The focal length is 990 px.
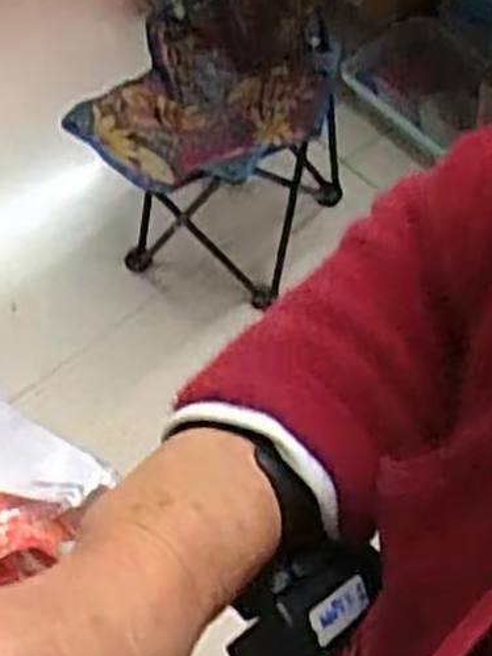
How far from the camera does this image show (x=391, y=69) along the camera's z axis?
1.75 metres

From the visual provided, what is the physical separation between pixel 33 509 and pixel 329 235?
1200 millimetres

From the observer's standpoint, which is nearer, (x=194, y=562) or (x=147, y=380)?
(x=194, y=562)

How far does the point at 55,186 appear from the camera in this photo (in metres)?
2.59

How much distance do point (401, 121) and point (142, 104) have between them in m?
0.56

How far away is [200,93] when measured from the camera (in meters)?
1.57

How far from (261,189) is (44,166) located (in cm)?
105.0

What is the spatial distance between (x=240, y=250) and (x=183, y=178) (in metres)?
0.26

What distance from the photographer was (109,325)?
5.659 feet

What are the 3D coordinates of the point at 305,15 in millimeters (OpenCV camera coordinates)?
(94, -484, 1550)

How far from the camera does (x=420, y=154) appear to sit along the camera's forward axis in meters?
1.91

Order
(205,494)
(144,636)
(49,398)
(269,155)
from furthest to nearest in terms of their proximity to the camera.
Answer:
(49,398)
(269,155)
(205,494)
(144,636)

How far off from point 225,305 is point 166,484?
4.581ft

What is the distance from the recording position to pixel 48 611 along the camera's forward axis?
0.28m

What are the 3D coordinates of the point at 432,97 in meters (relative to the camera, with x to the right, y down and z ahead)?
(0.347, -0.428, 1.836)

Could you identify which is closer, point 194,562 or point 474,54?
point 194,562

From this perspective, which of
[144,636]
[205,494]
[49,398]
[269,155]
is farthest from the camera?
[49,398]

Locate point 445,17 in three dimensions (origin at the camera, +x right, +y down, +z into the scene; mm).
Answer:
(343, -532, 1698)

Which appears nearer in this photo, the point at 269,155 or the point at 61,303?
the point at 269,155

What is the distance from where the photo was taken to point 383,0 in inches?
63.46

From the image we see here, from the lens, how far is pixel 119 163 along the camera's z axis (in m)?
1.49

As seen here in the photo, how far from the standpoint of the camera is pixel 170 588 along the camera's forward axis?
0.30 metres

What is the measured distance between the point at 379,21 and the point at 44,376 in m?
0.82
